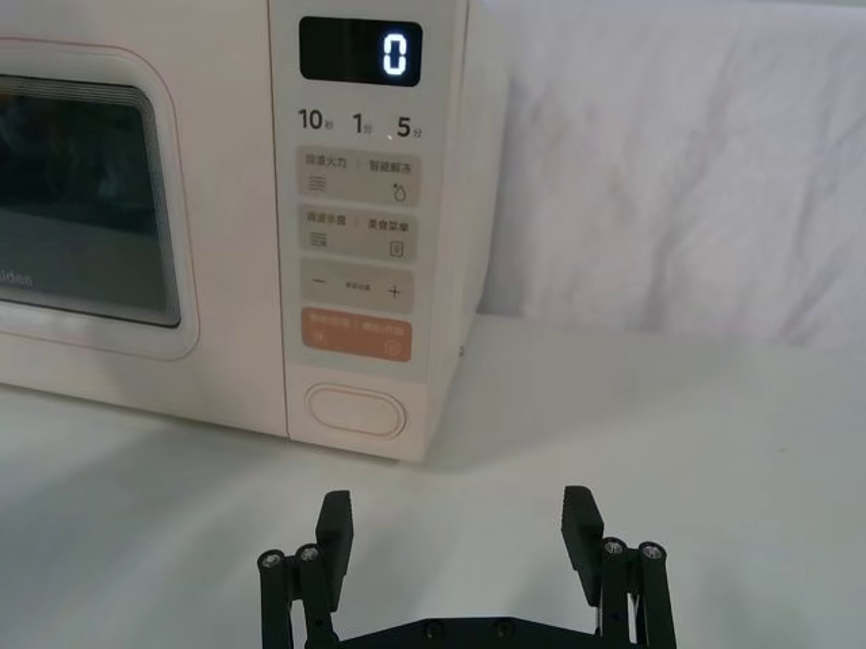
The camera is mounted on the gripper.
the button located at 355,410 maximum length - 5.6 cm
distance camera to the orange key located at 355,334 - 27.2 cm
estimated depth of the button located at 355,410 - 29.2 cm
the orange key located at 355,334 real-world length - 5.7 cm
